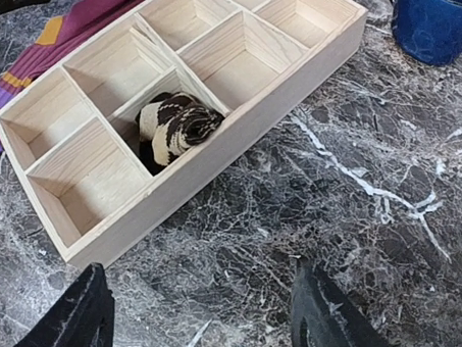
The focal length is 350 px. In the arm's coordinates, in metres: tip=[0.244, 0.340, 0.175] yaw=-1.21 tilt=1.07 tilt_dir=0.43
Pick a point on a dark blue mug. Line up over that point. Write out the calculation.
Dark blue mug: pixel (441, 0)
Going straight down, the gripper lands at: (233, 293)
Offset right in the picture: about 0.182 m
Offset up in the picture: about 0.194 m
Picture right, in the arm's axes = (cos(yaw), sin(yaw)) = (cos(-1.21), sin(-1.21)) = (0.353, -0.936)
Picture up, in the arm's axes = (-sin(yaw), cos(yaw)) = (0.936, 0.353)
Move = offset right * picture right + offset up * picture up = 0.182 * (0.353, -0.936) + 0.194 * (0.936, 0.353) = (0.246, -0.102) m
New position = tip + move = (0.244, 0.340) + (0.246, -0.102) = (0.490, 0.238) m
Distance to move = sqrt(0.246^2 + (-0.102)^2) = 0.266 m
Lined up before moving (within 0.02 m)? 0.266 >= 0.02, so no
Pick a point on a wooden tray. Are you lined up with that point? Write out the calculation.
Wooden tray: pixel (246, 35)
Going straight down, the gripper lands at: (233, 293)
Offset right in the picture: about 0.020 m
Offset up in the picture: about 0.219 m
Picture right, in the arm's axes = (cos(yaw), sin(yaw)) = (cos(-1.21), sin(-1.21)) = (0.353, -0.936)
Picture up, in the arm's axes = (-sin(yaw), cos(yaw)) = (0.936, 0.353)
Move = offset right * picture right + offset up * picture up = 0.020 * (0.353, -0.936) + 0.219 * (0.936, 0.353) = (0.212, 0.059) m
New position = tip + move = (0.244, 0.340) + (0.212, 0.059) = (0.456, 0.399) m
Distance to move = sqrt(0.212^2 + 0.059^2) = 0.220 m
Lined up (within 0.02 m)? 0.220 >= 0.02, so no
